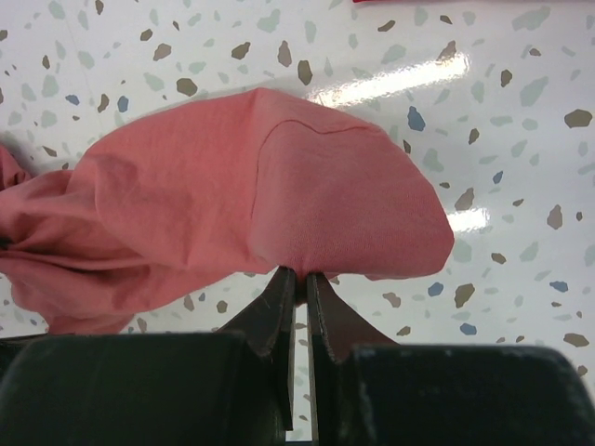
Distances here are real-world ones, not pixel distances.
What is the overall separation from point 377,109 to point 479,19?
0.328 feet

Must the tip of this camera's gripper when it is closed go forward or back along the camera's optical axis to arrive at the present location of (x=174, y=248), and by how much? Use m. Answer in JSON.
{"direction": "forward", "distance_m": 0.186}

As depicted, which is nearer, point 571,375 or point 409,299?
point 571,375

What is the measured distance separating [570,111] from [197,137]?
1.011ft

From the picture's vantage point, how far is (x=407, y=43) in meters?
0.295

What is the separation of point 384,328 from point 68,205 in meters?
0.324

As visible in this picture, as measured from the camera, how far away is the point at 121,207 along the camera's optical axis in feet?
1.074

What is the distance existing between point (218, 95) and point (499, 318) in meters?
0.334

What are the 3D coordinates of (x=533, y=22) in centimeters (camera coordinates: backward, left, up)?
(-27.4, -17.3, 15.6)

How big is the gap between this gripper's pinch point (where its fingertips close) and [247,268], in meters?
0.200

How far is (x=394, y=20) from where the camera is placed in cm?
29.2

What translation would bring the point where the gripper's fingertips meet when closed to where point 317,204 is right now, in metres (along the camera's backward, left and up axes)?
(-0.009, -0.007, 0.028)

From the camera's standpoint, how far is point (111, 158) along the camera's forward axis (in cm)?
33.9

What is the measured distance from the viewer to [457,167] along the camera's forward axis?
1.025 ft

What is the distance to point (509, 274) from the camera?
0.327 m

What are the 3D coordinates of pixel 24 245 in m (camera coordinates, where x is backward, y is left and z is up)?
(-0.356, 0.276, -0.017)

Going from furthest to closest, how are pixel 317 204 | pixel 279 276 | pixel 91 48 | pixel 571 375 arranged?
pixel 91 48 > pixel 317 204 > pixel 279 276 > pixel 571 375

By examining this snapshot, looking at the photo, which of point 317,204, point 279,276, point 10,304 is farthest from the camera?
point 10,304

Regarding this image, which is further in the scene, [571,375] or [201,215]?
[201,215]

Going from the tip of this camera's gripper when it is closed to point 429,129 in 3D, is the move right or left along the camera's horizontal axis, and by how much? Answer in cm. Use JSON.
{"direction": "right", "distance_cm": 10.7}

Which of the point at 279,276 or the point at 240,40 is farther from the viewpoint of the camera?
the point at 240,40

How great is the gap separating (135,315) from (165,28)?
30.7cm

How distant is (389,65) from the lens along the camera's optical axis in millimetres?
302

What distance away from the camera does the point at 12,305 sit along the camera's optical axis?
458 mm

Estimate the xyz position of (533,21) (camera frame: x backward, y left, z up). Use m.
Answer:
(-0.274, -0.173, 0.157)

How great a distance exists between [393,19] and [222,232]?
229 millimetres

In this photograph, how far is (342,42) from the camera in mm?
304
